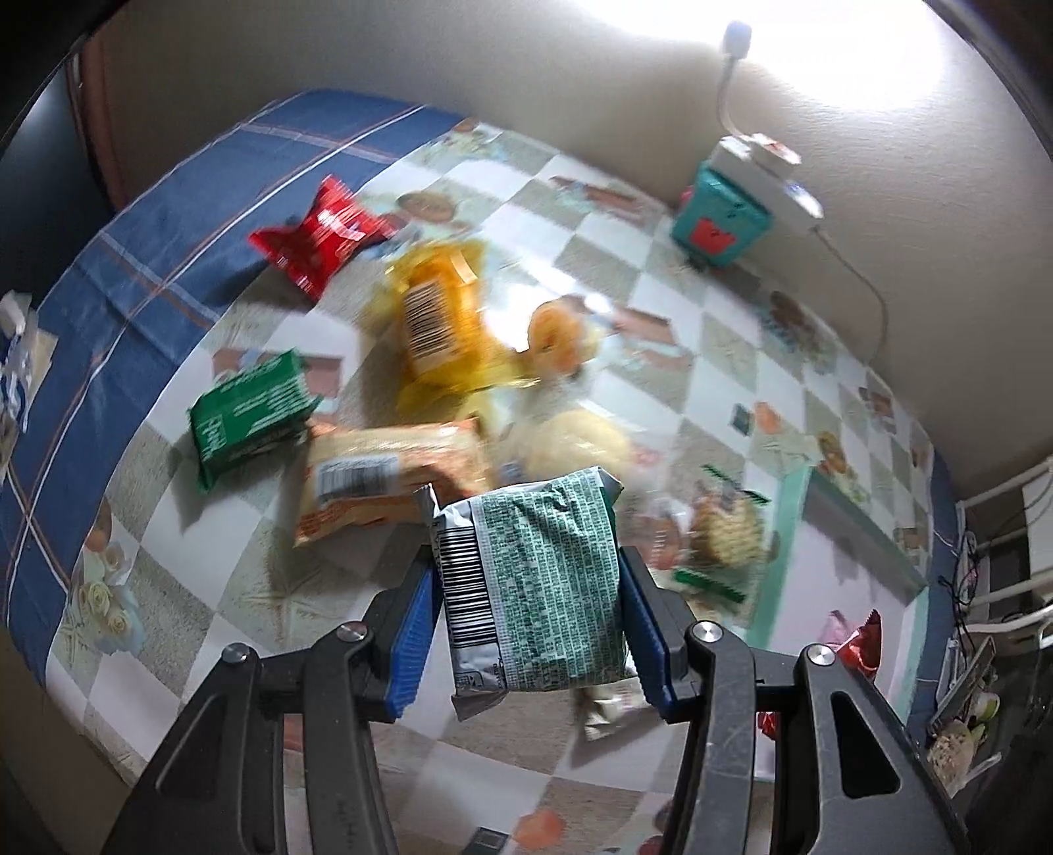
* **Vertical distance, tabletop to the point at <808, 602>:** 0.0 centimetres
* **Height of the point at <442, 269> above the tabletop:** 4.2 centimetres
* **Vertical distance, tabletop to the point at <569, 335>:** 3.5 centimetres
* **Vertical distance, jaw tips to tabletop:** 7.4 centimetres
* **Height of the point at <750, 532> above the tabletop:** 2.0 centimetres
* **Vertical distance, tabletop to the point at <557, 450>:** 3.2 centimetres
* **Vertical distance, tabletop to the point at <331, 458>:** 3.6 centimetres
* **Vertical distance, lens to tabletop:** 20.4 centimetres
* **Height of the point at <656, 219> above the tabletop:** 0.0 centimetres
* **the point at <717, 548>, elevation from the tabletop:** 1.8 centimetres
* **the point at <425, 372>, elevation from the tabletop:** 2.7 centimetres
